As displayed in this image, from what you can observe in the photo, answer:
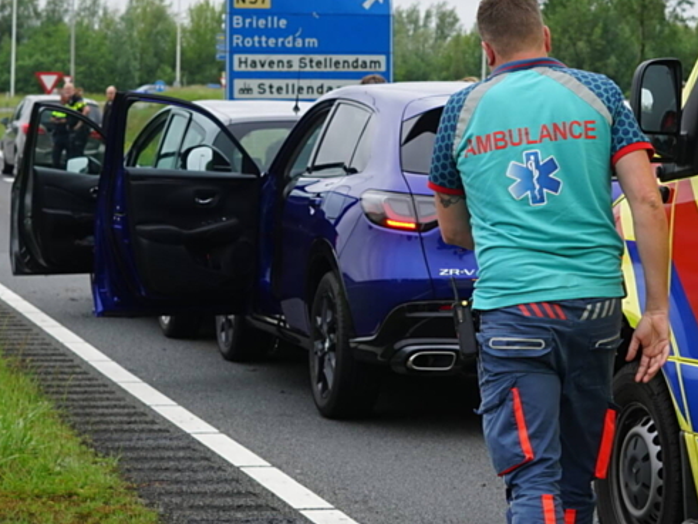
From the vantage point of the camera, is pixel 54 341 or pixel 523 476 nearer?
pixel 523 476

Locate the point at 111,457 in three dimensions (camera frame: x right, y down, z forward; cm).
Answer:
(-101, 83, 739)

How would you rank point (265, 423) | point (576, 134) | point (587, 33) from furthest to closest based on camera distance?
point (587, 33) > point (265, 423) > point (576, 134)

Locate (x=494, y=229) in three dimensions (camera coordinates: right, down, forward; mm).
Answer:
(386, -85, 4592)

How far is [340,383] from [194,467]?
4.53 ft

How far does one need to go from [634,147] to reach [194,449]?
12.3 feet

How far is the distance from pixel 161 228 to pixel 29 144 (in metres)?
2.79

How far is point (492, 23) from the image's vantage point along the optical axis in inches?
183

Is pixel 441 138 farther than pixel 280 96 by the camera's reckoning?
No

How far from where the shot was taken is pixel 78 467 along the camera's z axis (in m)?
7.03

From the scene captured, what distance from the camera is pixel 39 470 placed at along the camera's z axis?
690 centimetres

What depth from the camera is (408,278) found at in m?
8.21

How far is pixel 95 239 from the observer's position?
969cm

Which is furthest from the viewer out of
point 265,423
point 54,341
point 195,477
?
point 54,341

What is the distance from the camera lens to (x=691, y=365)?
5025 mm

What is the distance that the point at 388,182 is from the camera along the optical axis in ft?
27.4

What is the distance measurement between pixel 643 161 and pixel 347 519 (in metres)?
2.44

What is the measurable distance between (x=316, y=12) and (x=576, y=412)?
2044cm

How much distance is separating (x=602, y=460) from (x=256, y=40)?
20.4 m

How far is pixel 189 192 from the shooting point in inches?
373

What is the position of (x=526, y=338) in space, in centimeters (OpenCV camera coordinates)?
(46, 20, 448)

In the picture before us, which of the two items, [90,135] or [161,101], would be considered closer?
[161,101]

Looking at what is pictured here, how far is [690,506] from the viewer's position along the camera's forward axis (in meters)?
5.16
